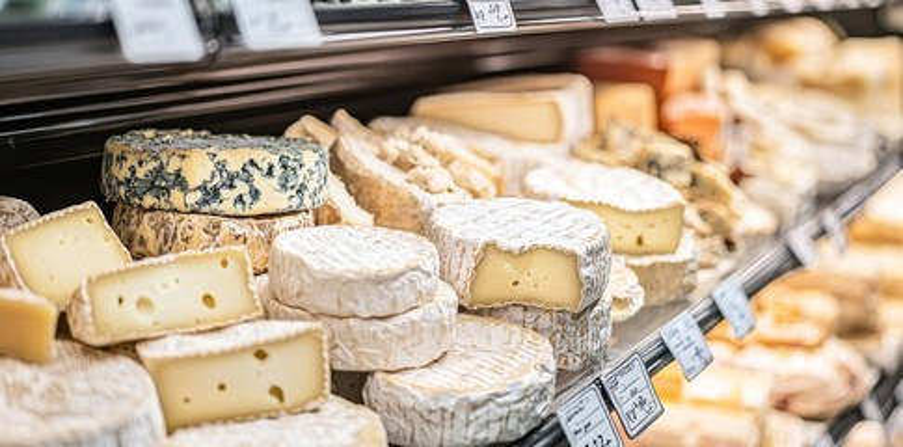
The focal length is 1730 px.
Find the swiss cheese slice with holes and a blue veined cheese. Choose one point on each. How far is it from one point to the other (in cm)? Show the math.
Swiss cheese slice with holes: at (164, 297), depth ≈ 100.0 cm
Blue veined cheese: at (215, 172), depth ≈ 109.5 cm
Offset across the image ≈ 7.7 cm
Depth offset = 109.5 − 100.0 = 9.5 cm
Total distance = √(offset across the image² + depth offset²) = √(7.7² + 9.5²) = 12.2 cm
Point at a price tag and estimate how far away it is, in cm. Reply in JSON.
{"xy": [633, 395], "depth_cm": 121.3}
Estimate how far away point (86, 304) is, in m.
0.968
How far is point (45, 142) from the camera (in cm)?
123.0
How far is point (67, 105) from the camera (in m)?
1.231
